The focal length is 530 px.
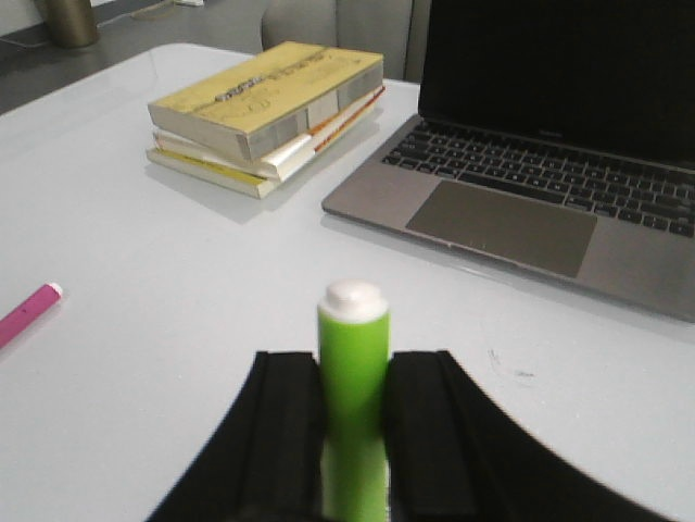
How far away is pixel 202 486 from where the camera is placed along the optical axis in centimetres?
7.5

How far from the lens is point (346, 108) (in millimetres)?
525

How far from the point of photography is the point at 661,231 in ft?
1.334

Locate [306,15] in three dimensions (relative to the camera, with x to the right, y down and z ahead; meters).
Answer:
(-0.070, -0.364, 0.835)

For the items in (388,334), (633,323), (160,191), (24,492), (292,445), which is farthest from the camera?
(160,191)

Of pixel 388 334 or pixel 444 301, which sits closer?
pixel 388 334

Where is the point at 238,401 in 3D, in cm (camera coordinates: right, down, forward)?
(-2.0, 2.7, 9.4)

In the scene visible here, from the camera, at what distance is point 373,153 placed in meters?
0.525

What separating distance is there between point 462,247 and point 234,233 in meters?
0.197

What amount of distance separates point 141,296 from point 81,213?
0.153 m

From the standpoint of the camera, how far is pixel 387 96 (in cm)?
64.4

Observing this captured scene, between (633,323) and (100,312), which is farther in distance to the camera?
(100,312)

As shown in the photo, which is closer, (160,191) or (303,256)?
(303,256)

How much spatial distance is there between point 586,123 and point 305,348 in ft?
1.113

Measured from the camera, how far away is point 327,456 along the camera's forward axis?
112 mm

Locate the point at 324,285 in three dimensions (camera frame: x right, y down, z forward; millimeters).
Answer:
(-21, 27, 404)

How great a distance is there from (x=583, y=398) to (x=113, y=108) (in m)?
0.653

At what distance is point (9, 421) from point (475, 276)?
1.055 ft

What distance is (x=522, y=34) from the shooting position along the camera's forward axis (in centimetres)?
48.4

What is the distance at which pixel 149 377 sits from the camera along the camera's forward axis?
1.138 ft

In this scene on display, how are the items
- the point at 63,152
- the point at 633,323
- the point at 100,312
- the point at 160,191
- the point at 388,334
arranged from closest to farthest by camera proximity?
the point at 388,334
the point at 633,323
the point at 100,312
the point at 160,191
the point at 63,152

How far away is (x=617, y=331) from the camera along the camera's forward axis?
0.349m

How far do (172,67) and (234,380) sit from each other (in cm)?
62.0
